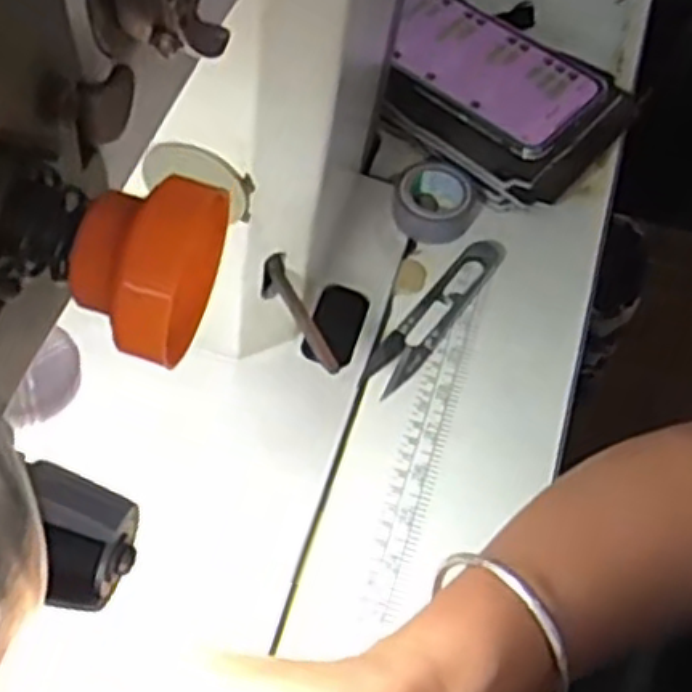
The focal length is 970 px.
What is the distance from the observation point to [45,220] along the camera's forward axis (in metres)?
0.116

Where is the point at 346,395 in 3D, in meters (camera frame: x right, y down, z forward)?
(0.000, 0.027, 0.518)

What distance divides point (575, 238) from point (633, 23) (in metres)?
0.200

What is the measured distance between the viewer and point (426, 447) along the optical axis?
50.6 centimetres

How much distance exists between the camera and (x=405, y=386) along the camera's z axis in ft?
1.727

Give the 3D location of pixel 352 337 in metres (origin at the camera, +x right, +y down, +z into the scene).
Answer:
(0.004, -0.004, 0.537)

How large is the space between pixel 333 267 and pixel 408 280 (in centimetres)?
4.5

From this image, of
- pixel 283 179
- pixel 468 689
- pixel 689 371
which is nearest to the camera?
pixel 468 689

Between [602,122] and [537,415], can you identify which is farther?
[602,122]

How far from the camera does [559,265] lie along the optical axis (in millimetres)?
573

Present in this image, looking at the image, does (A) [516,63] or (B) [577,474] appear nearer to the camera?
(B) [577,474]

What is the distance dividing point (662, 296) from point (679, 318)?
0.023m

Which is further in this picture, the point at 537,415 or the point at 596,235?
the point at 596,235

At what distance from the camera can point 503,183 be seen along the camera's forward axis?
1.896ft

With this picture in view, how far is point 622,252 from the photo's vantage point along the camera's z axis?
0.748m

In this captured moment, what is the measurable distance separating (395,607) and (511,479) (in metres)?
0.091

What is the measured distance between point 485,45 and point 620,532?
14.52 inches

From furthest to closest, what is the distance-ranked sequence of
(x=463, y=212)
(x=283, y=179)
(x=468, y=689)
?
(x=463, y=212) → (x=283, y=179) → (x=468, y=689)

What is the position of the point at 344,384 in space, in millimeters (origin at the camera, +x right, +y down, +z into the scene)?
(-1, 21, 523)

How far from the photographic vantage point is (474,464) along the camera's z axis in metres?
0.501

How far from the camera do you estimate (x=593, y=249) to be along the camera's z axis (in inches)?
22.86

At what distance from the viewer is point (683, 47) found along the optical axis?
99.3cm

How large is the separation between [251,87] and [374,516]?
224 mm
